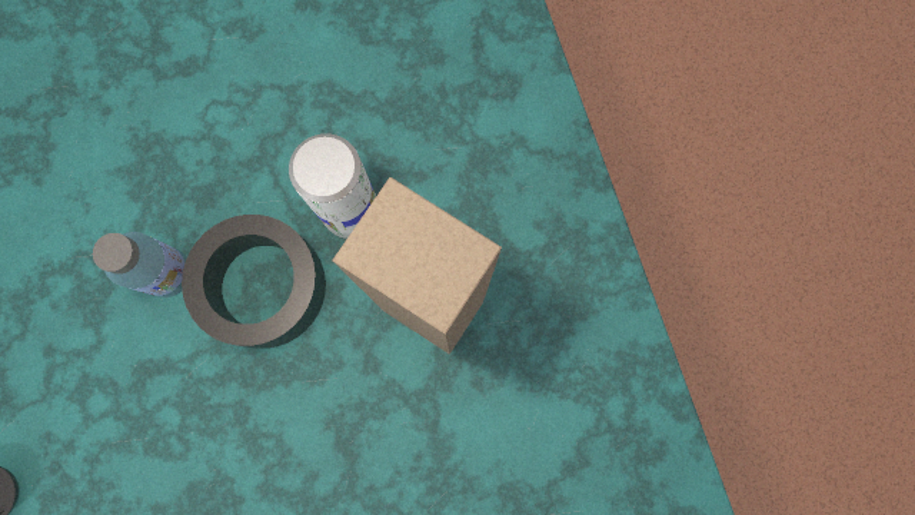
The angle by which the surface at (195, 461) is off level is 0 degrees.
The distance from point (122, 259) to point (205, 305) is 8 centimeters.
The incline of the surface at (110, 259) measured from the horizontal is 0 degrees.
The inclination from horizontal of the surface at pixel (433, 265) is 0 degrees.
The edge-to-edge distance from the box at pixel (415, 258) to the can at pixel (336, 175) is 5 centimeters.
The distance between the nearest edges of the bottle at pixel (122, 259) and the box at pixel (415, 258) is 18 centimeters.
